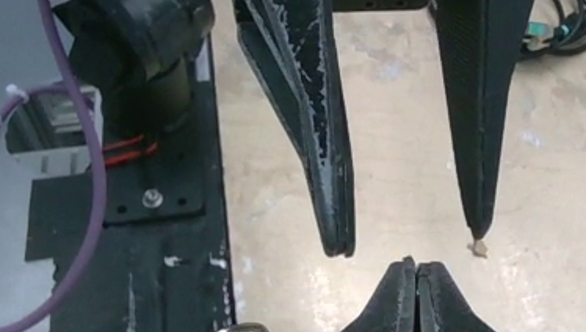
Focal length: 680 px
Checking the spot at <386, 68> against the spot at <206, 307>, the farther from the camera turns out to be the spot at <386, 68>.
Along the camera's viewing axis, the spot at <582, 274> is 47.0 cm out.
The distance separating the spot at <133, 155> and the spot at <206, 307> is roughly 13.1 cm.
